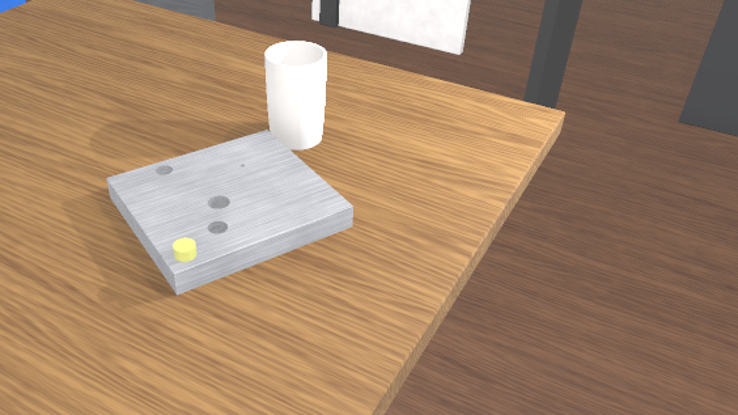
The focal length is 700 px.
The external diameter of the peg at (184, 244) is 18 mm.
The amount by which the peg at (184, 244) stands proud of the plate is 10 mm.
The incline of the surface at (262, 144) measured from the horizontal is 0°.
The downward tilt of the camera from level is 36°.
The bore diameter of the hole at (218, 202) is 19 mm.
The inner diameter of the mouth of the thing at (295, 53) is 55 mm.
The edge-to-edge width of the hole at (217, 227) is 17 mm.
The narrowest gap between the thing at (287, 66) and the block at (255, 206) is 9 mm.
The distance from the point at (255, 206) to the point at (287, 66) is 148 mm.
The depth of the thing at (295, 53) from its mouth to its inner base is 91 mm.
